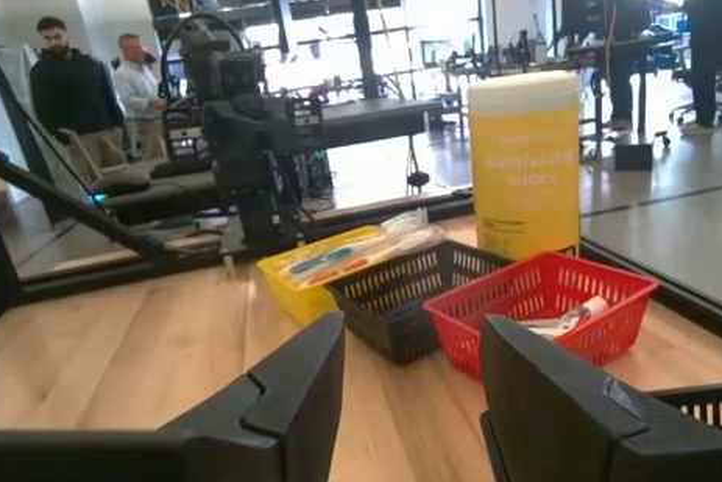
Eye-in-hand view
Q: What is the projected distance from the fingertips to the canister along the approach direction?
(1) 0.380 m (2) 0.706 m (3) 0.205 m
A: 1
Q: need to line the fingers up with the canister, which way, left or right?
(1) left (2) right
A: 2
